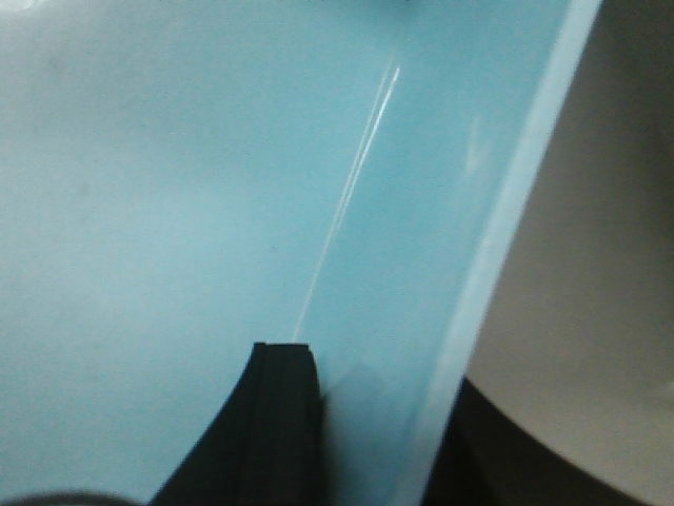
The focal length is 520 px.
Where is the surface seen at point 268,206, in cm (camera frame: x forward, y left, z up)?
(14.3, 1.9, 0.8)

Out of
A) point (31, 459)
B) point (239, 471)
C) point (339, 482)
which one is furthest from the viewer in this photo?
point (31, 459)

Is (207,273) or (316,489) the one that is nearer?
(316,489)

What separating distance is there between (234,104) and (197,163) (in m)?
0.019

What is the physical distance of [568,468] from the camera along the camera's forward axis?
2.70 inches

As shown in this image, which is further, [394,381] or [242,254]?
[242,254]

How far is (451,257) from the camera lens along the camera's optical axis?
8.6 cm

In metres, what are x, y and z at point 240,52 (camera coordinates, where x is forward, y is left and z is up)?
(0.138, 0.026, 0.048)

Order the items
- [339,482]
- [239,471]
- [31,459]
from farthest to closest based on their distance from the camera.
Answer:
[31,459], [339,482], [239,471]

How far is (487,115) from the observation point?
9.2 cm

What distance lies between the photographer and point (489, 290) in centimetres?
7.8

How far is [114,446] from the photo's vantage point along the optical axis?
0.136 m

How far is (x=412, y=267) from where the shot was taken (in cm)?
9.9

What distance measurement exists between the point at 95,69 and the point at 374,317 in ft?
0.307

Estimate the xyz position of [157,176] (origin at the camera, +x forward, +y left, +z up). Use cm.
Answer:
(13.6, 4.7, 1.5)

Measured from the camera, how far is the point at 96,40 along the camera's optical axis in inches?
5.14

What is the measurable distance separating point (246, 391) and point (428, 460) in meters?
0.033

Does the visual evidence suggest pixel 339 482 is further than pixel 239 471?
Yes

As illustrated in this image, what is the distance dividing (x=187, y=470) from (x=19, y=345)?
87 mm

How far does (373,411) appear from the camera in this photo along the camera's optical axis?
8.5cm

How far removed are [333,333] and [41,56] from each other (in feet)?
0.321

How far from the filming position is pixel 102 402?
0.443ft

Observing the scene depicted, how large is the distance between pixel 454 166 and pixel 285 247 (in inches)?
2.40
